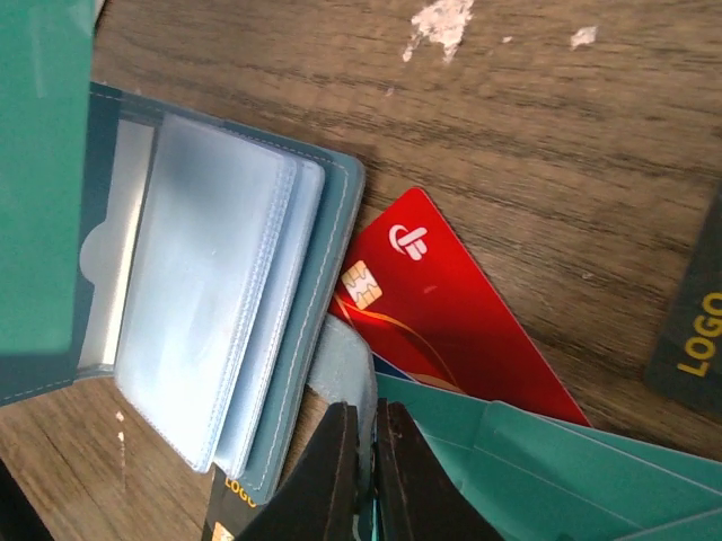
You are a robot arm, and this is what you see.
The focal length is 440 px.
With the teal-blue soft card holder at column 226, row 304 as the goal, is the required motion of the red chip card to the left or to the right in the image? left
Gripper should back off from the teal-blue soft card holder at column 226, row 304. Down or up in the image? down
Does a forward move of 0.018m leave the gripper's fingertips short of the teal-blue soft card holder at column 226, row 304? Yep.
